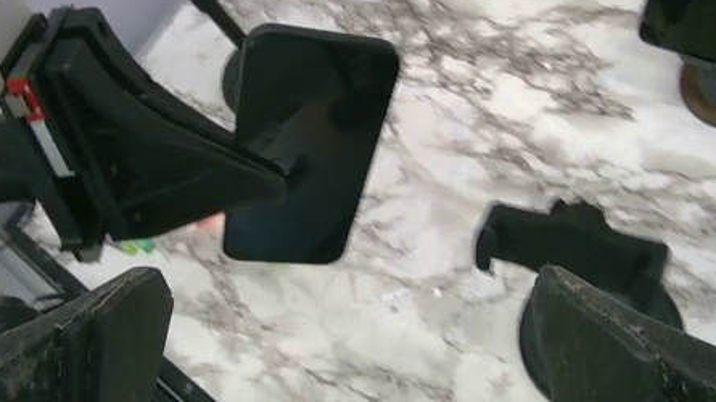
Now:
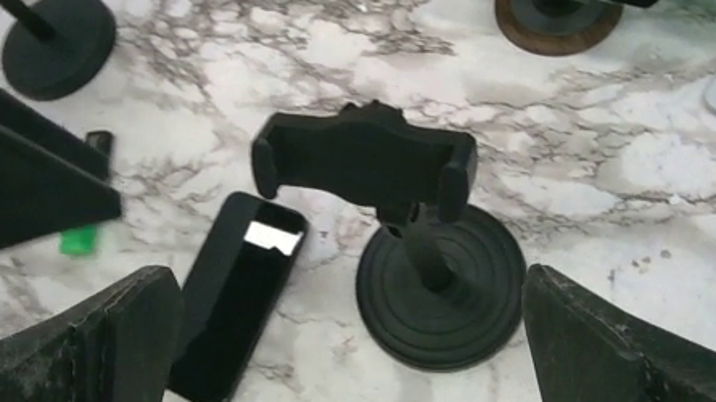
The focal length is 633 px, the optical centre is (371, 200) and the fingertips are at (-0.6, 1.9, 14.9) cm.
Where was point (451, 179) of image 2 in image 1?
[645, 283]
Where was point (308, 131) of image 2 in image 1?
[527, 230]
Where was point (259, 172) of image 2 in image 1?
[481, 250]
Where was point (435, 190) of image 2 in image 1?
[627, 286]
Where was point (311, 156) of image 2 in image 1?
[520, 240]
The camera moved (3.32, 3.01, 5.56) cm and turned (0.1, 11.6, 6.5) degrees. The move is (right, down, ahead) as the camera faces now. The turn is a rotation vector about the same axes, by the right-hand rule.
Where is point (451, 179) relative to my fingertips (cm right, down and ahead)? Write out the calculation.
Match in image 1: (645, 283)
Lens distortion: small
With the camera's turn undone = (645, 283) rotated by (-0.1, -11.6, -6.5) degrees = (511, 256)
Parallax in y = 256 - 179 = 77 px
Pixels from centre = 256 - 200 = 56 px
Depth = (focal length · move down - pixels from centre · move ahead) / parallax = (633 · 3.01 - 56 · 5.56) / 77 = (1905.33 - 311.36) / 77 = 1593.97 / 77 = 20.7 cm
Right of the camera = (x - centre x) · depth / focal length = (451 - 371) · 20.7 / 633 = 2.6 cm
Down from the camera = (y - centre y) · depth / focal length = (179 - 200) · 20.7 / 633 = -0.7 cm
From the fingertips = (right, down, depth) - fingertips = (2.6, -0.7, 20.7) - (-0.6, 1.9, 14.9) = (3.2, -2.6, 5.8) cm
Would closing now pinch that exact spot? no
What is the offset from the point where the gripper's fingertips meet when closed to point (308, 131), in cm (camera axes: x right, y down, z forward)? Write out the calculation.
Match in image 1: (527, 230)
Lens distortion: small
With the camera's turn undone = (527, 230) rotated by (-0.1, -11.6, -6.5) degrees = (398, 220)
Parallax in x = 398 - 308 = 90 px
Pixels from centre = 398 - 371 = 27 px
Depth = (focal length · move right - pixels from centre · move ahead) / parallax = (633 · 3.32 - 27 · 5.56) / 90 = (2101.56 - 150.12) / 90 = 1951.44 / 90 = 21.7 cm
Right of the camera = (x - centre x) · depth / focal length = (308 - 371) · 21.7 / 633 = -2.2 cm
Down from the camera = (y - centre y) · depth / focal length = (131 - 200) · 21.7 / 633 = -2.4 cm
From the fingertips = (right, down, depth) - fingertips = (-2.2, -2.4, 21.7) - (-0.6, 1.9, 14.9) = (-1.6, -4.3, 6.8) cm
Would closing now pinch that exact spot? no
